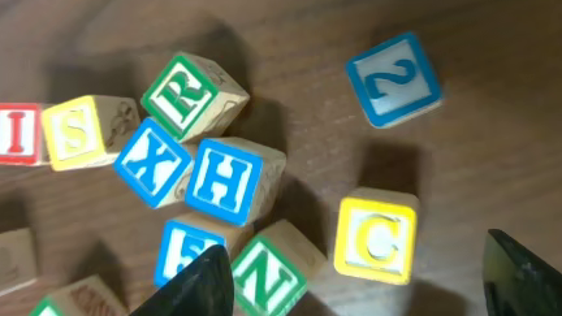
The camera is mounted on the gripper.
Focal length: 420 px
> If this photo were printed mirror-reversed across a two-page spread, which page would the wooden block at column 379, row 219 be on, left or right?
Left
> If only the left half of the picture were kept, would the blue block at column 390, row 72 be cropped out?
Yes
